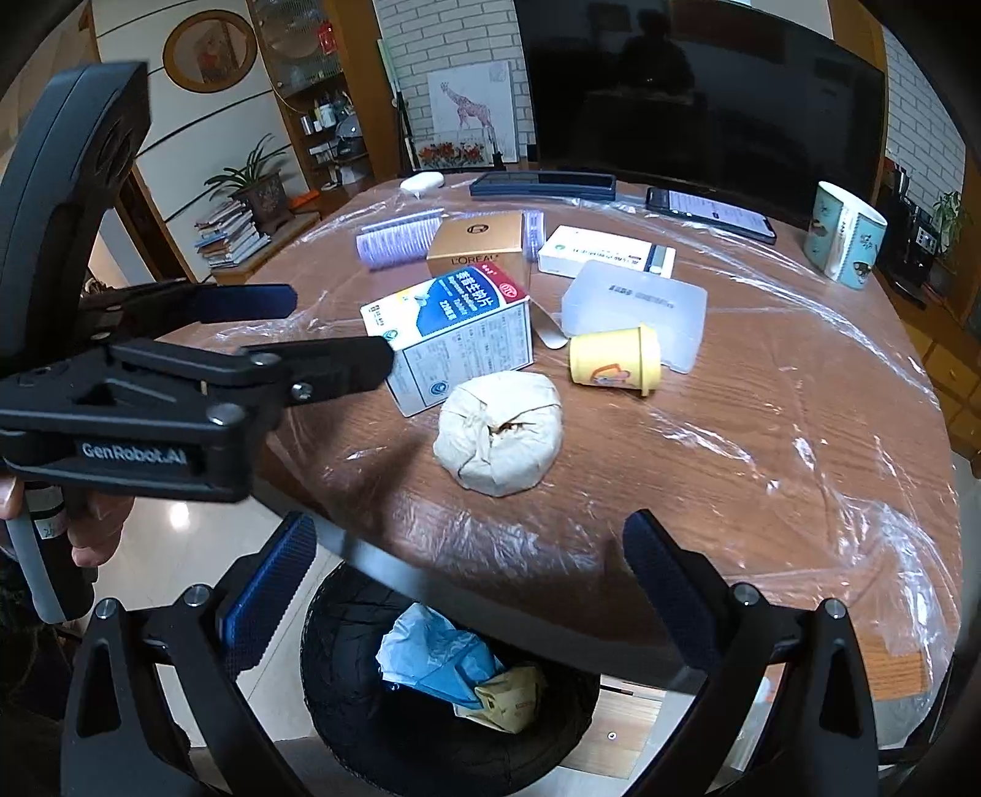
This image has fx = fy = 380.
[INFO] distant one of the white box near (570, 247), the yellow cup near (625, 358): white box
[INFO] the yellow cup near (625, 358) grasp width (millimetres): 27
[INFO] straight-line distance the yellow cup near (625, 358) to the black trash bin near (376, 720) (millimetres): 362
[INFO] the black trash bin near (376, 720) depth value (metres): 0.256
